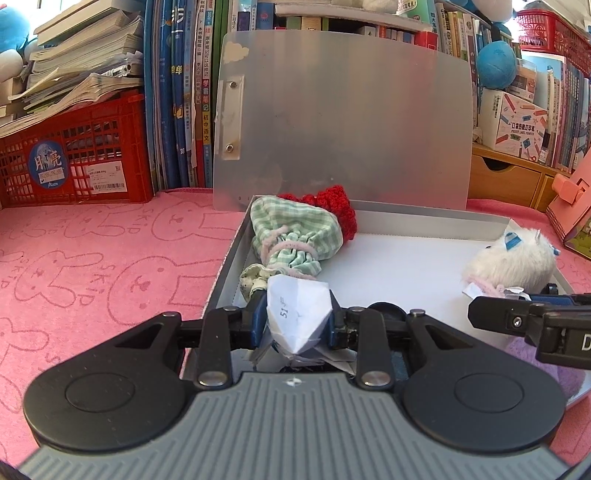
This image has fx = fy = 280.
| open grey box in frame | yes |
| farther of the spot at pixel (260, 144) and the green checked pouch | the spot at pixel (260, 144) |
